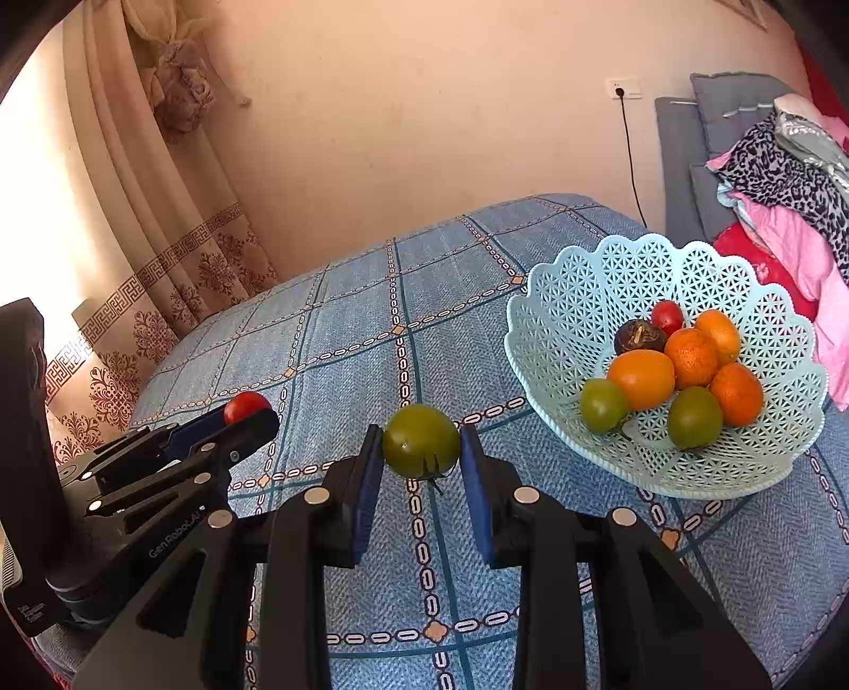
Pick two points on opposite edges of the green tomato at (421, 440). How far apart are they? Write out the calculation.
Real span ~ 2.8 cm
Opposite edges: (421, 404), (421, 480)
Span in the image = 480 - 404 = 76 px
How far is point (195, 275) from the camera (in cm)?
70.4
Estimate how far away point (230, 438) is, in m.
0.131
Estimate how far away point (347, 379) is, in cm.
29.6
